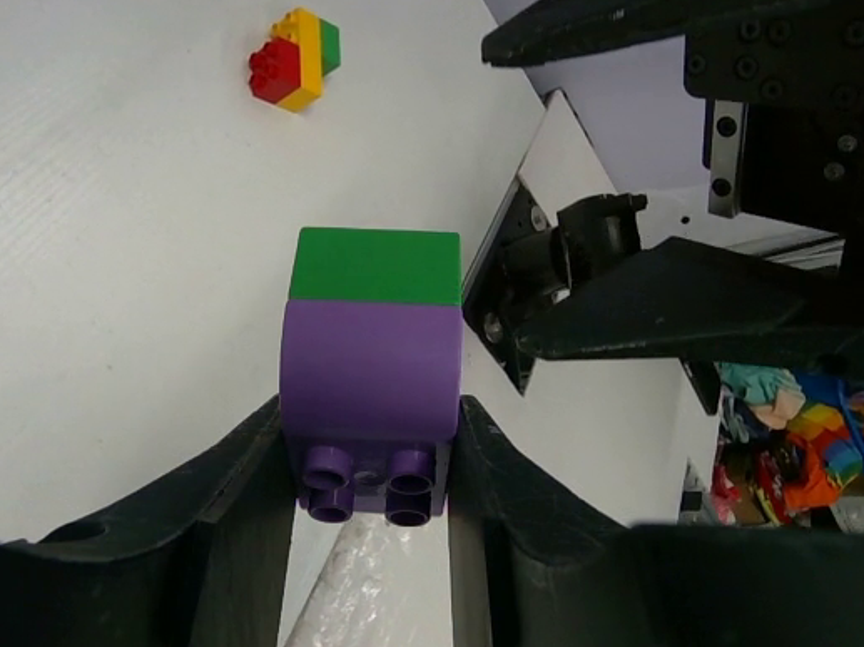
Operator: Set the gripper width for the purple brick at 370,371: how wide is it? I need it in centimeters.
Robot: 3.0 cm
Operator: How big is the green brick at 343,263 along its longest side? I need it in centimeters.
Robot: 3.0 cm
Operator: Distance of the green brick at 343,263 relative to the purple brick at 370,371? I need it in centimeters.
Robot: 2.2 cm
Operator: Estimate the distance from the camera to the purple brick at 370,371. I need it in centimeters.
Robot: 11.1 cm
